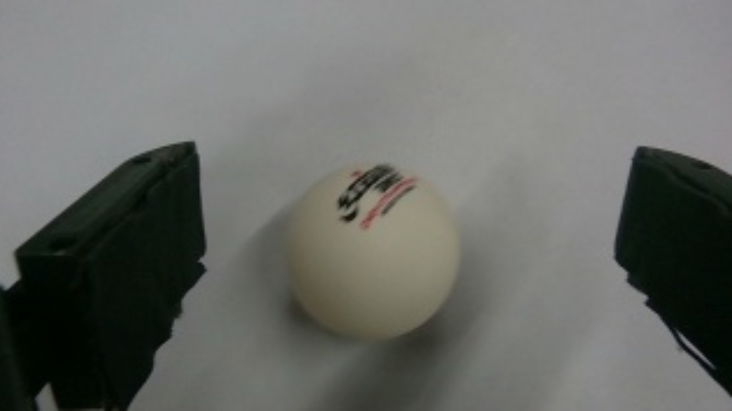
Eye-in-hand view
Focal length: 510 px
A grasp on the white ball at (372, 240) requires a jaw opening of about 0.04 m.
